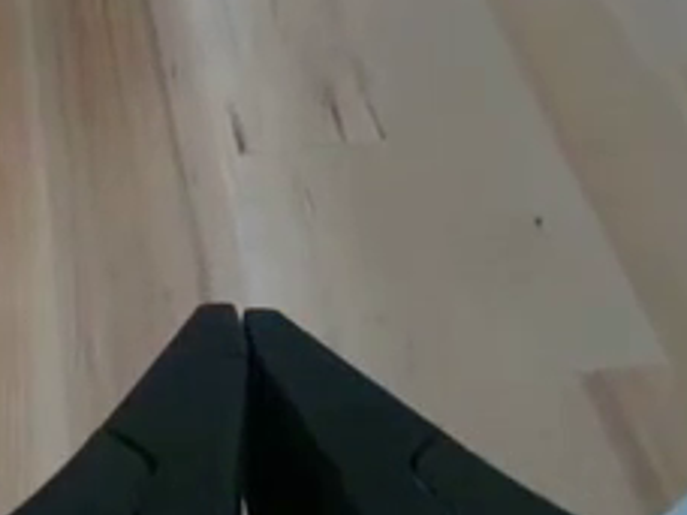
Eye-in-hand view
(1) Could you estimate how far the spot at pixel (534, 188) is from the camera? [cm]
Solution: about 25 cm
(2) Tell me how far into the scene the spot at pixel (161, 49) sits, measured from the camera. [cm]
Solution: about 26 cm
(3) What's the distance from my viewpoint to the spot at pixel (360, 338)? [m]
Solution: about 0.22 m
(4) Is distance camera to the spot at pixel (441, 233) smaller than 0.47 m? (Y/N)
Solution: Y
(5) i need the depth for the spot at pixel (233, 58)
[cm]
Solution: about 26 cm
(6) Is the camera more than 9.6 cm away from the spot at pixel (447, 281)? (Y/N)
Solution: Y
